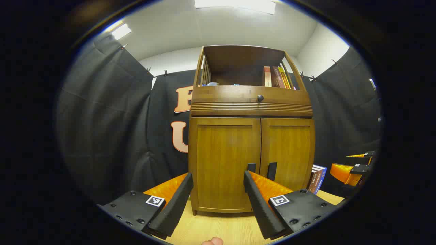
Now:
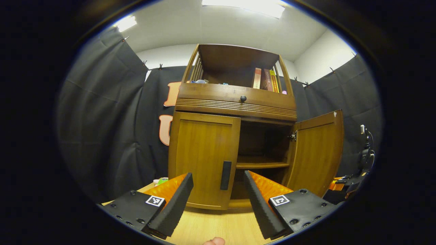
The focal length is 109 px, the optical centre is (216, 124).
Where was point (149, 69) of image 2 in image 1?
[154, 76]
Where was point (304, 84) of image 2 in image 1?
[310, 78]
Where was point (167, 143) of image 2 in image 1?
[184, 149]
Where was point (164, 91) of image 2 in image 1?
[173, 97]
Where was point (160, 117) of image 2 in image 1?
[172, 124]
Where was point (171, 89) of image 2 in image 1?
[180, 94]
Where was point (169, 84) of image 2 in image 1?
[177, 90]
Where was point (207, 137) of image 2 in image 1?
[228, 141]
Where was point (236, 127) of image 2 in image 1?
[257, 128]
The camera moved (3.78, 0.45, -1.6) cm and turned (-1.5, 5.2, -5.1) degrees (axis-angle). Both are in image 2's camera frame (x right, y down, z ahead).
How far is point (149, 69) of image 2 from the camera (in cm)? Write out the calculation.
Same point in image 1: (154, 76)
Lens distortion: too large to triangulate
Estimated depth ≈ 107.8 cm
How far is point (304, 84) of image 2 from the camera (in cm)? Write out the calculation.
Same point in image 1: (310, 78)
Lens distortion: too large to triangulate
Estimated depth ≈ 104.5 cm
